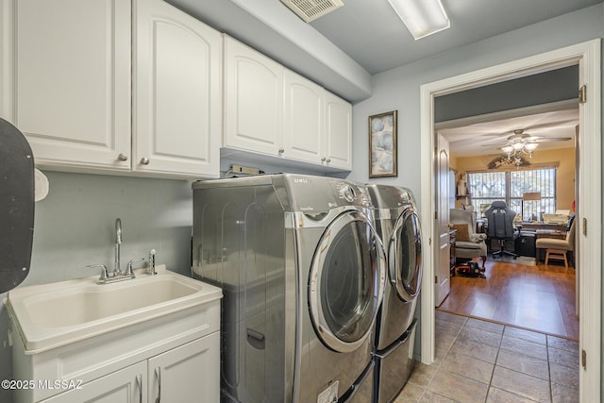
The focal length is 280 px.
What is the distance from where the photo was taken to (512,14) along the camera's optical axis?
175cm

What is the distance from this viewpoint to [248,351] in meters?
1.30

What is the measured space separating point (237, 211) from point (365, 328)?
2.88 feet

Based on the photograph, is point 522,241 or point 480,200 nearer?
point 522,241

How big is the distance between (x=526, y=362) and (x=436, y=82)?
233 centimetres

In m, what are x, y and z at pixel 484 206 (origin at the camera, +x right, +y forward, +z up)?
(4.97, 7.65, -0.13)

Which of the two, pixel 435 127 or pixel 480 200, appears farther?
pixel 480 200

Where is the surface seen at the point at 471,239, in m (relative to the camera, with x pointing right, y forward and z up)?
(2.93, 4.86, -0.65)

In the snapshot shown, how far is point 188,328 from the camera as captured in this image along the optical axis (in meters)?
1.20

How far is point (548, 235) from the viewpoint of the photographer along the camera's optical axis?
559 cm

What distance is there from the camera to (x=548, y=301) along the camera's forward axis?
11.5 ft

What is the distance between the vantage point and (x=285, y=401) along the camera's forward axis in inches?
43.4

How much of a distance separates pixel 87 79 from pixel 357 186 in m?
1.27

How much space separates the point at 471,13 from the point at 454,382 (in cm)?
246

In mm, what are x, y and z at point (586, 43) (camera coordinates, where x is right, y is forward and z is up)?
(1688, 1669, 935)

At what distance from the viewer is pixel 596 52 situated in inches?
64.6

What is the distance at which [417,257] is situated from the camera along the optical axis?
207 cm

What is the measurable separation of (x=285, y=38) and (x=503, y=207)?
246 inches

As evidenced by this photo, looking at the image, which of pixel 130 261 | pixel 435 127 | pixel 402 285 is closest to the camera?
pixel 130 261

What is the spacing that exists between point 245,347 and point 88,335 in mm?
648

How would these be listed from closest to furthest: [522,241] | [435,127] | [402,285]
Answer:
[402,285] → [435,127] → [522,241]

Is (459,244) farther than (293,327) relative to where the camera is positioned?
Yes

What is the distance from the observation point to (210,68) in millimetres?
1513
